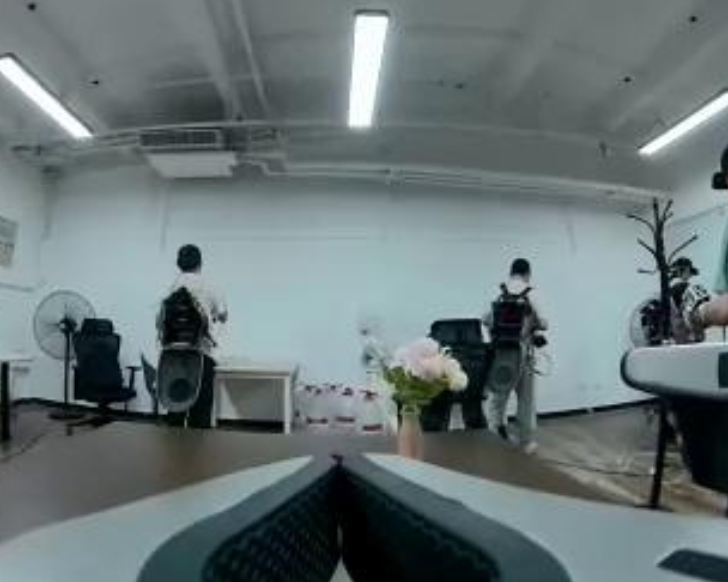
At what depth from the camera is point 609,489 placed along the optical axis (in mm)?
1911

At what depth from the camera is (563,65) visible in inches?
119.15

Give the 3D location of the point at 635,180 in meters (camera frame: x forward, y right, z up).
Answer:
(4.135, 3.619, 1.419)

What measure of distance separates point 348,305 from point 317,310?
1.067ft

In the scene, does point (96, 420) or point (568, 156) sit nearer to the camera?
point (96, 420)

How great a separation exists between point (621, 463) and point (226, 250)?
159.40 inches

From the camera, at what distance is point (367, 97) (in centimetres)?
246.5

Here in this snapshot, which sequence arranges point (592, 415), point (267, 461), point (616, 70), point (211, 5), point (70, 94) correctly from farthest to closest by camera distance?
point (592, 415), point (616, 70), point (70, 94), point (211, 5), point (267, 461)

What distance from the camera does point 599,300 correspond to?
4092 millimetres

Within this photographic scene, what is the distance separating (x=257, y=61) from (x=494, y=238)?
3085mm

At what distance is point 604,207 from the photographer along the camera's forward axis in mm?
4306

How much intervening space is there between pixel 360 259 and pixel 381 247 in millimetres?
270

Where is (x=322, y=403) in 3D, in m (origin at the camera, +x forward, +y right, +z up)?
(3.206, -0.372, -1.029)

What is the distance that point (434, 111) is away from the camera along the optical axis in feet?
12.512

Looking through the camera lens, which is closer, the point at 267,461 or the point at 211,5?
the point at 267,461

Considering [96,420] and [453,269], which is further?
[453,269]

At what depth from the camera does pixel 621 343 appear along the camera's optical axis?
4.048m

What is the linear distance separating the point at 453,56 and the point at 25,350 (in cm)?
556.8

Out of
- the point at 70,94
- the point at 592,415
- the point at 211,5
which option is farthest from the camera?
the point at 592,415

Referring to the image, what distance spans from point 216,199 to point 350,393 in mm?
2524

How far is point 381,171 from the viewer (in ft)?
11.473

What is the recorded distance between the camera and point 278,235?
3764 millimetres

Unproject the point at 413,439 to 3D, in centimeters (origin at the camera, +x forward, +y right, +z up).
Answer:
(76.2, 11.0, -32.4)
